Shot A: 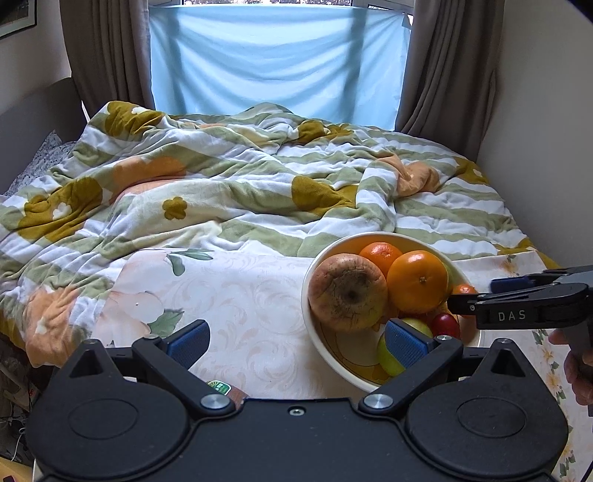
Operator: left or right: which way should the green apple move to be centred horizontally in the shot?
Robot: left
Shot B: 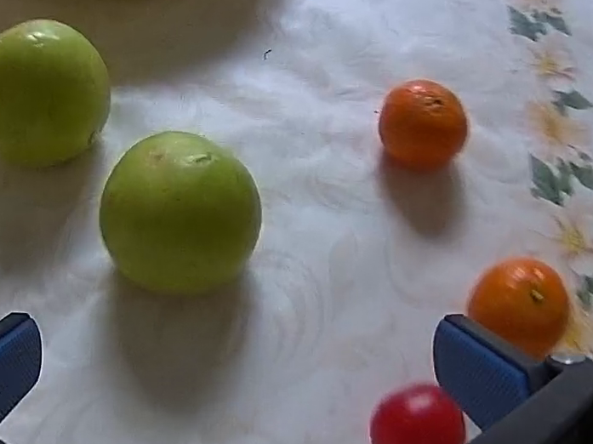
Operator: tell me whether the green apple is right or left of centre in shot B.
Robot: left
